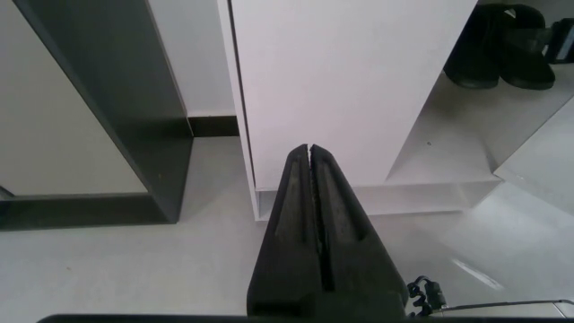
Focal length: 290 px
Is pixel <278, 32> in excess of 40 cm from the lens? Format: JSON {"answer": false}
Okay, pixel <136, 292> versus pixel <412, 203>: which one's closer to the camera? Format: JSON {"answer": "pixel <136, 292>"}
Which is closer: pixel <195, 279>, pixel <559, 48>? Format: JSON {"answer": "pixel <559, 48>"}
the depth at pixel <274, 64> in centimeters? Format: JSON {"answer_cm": 33.7}
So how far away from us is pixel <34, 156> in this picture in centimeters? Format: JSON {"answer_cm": 44.0}
